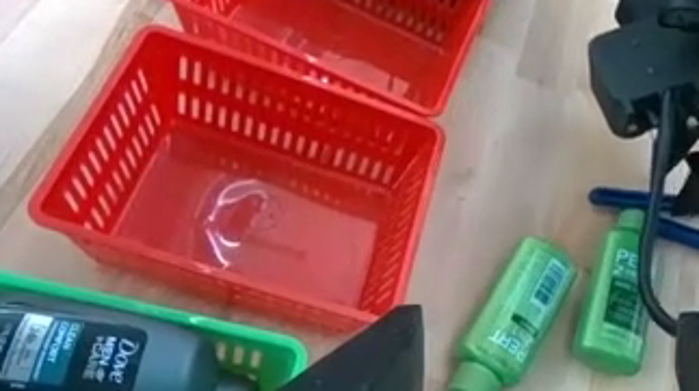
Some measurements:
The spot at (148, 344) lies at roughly 26.7 cm from the camera.
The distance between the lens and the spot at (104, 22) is 42.2 cm.
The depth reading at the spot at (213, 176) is 38.3 cm.
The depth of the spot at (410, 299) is 36.6 cm.
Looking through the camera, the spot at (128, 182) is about 36.7 cm away.
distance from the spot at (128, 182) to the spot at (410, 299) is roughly 14.9 cm
